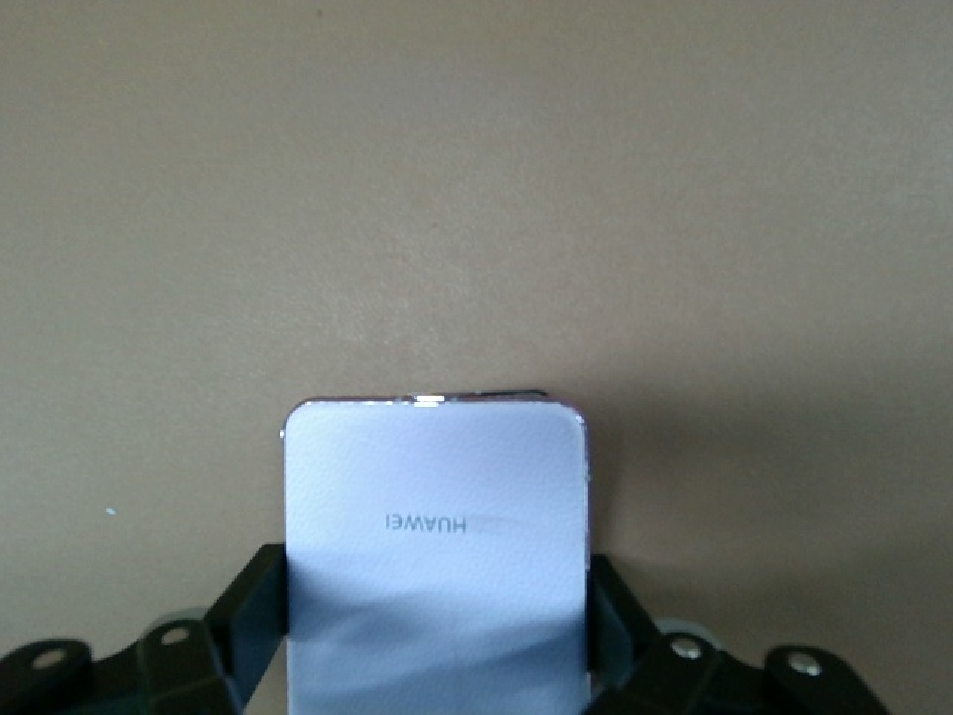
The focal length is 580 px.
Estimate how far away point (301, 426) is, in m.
0.141
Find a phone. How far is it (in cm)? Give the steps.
Location: (438, 507)
Edge pixels: (288, 555), (588, 553)
Size in the image = sqrt((588 - 288)^2 + (555 - 553)^2) = 300 px
Actual size ≈ 7.2 cm
Distance = focal length * actual size / size in the image = 580 * 7.2 / 300 = 13.9 cm
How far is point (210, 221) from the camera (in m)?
0.165
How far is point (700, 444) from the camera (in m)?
0.145
